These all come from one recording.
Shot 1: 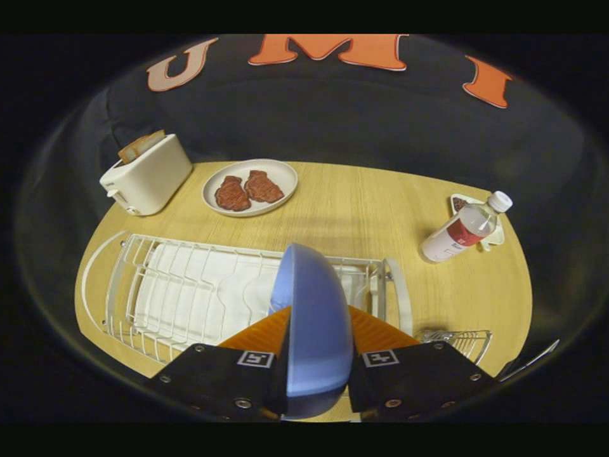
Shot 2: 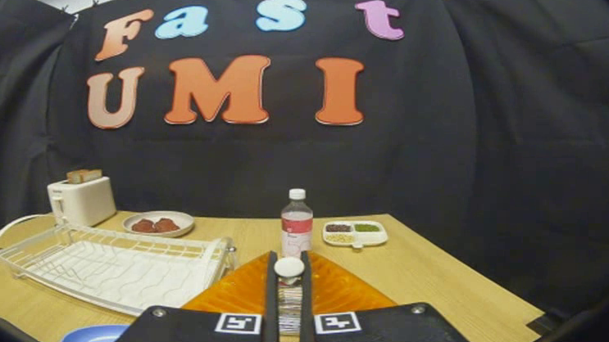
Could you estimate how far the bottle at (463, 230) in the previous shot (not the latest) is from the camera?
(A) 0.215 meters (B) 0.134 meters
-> (A) 0.215 meters
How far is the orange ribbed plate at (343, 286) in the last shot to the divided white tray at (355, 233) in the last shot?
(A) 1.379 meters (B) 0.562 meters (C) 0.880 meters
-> (B) 0.562 meters
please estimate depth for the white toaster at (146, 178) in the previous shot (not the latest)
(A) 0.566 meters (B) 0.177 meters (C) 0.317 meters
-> (C) 0.317 meters
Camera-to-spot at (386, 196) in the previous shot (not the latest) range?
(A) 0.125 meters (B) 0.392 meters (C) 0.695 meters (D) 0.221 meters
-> (B) 0.392 meters
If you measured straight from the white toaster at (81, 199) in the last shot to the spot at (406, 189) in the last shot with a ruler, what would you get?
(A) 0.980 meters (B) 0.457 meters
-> (A) 0.980 meters
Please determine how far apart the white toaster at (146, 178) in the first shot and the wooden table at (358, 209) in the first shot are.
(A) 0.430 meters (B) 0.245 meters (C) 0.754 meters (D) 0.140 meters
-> (A) 0.430 meters
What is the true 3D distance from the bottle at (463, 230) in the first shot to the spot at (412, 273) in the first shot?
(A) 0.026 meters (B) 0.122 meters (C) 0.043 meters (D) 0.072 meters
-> (B) 0.122 meters
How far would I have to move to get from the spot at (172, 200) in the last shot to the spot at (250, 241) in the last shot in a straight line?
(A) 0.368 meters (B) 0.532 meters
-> (A) 0.368 meters
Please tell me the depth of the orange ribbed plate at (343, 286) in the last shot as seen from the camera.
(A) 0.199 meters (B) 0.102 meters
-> (B) 0.102 meters
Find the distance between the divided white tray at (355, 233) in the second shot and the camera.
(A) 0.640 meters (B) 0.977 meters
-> (A) 0.640 meters
